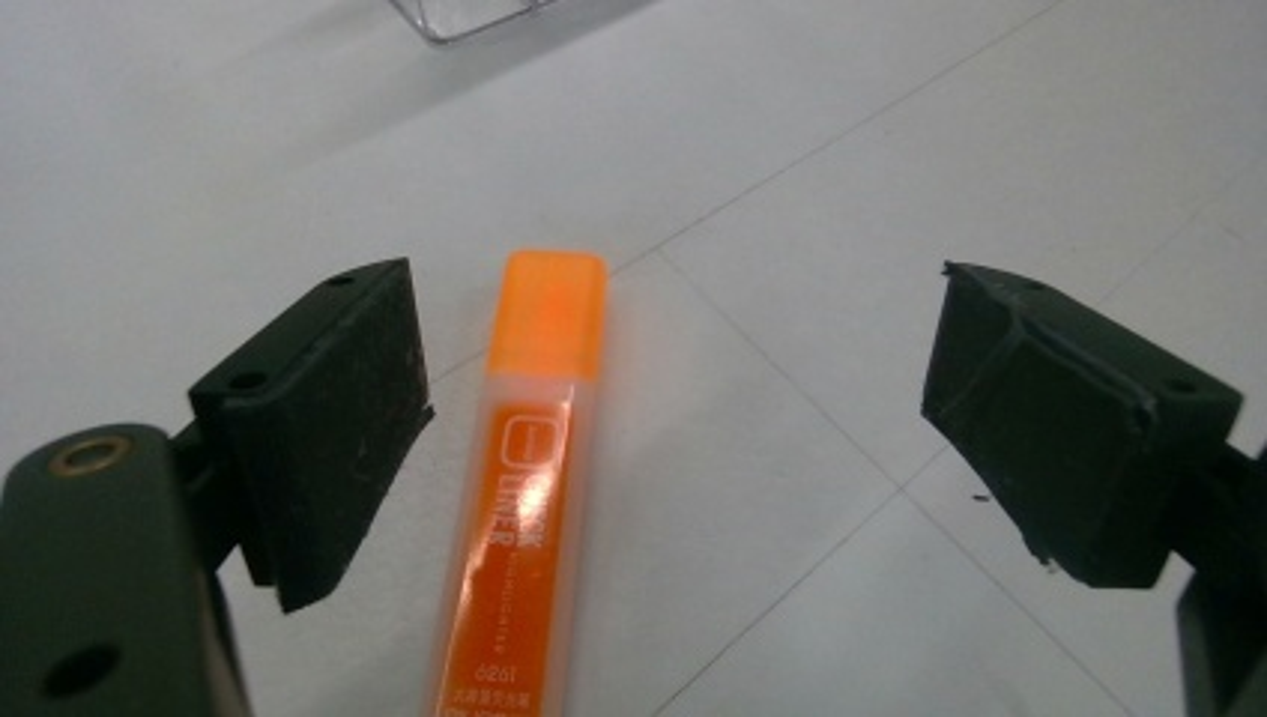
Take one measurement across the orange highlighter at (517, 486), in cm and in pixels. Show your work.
Real size ≈ 2.3 cm
Endpoints: (467, 478), (579, 497)
Apparent size = sqrt((579 - 467)^2 + (497 - 478)^2) = 114 px
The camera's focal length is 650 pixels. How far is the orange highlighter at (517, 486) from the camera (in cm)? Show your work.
Distance = focal length * real size / apparent size = 650 * 2.3 / 114 = 13.1 cm
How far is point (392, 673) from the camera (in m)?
0.130
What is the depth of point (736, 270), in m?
0.184
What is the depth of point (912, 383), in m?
0.167
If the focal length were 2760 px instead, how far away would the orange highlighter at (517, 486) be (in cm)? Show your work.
Distance = focal length * real size / apparent size = 2760 * 2.3 / 114 = 55.7 cm
